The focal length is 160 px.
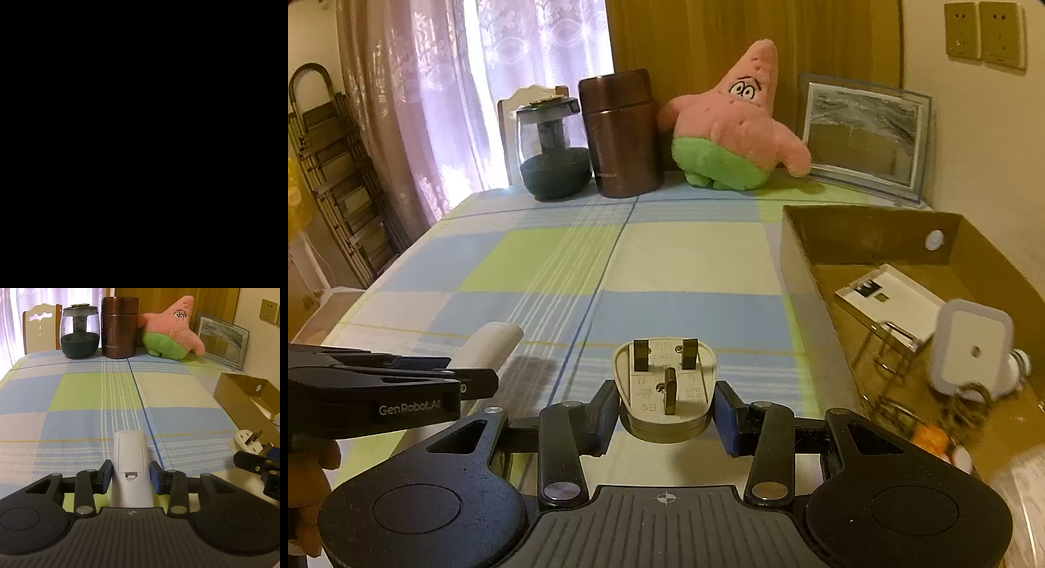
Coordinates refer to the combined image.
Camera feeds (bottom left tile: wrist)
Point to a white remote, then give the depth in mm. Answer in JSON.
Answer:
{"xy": [130, 460], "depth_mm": 154}

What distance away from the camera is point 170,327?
39.6 cm

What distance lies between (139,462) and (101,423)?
0.127 meters

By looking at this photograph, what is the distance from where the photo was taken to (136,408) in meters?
0.294

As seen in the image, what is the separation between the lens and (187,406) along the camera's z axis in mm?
315

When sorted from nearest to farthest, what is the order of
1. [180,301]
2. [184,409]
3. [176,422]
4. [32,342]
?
[176,422]
[184,409]
[180,301]
[32,342]

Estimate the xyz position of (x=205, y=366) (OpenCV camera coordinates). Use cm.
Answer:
(22.5, -20.6, 48.7)

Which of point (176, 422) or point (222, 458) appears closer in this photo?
point (222, 458)

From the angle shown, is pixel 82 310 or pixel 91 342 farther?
pixel 91 342

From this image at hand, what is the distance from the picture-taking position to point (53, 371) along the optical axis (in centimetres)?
36.5

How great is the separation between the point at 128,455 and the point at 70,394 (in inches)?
8.57

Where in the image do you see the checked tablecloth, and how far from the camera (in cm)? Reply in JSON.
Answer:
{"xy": [85, 408], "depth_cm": 27.6}

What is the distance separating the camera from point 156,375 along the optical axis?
395 mm

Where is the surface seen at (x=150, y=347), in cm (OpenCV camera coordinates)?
(3.7, -25.4, 46.7)

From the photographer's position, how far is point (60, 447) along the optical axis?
0.696ft

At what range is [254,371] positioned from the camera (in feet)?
1.562

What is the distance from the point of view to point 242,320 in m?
0.457

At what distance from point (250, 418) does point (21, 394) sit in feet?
1.570

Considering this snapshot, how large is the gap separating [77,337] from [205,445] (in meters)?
0.442
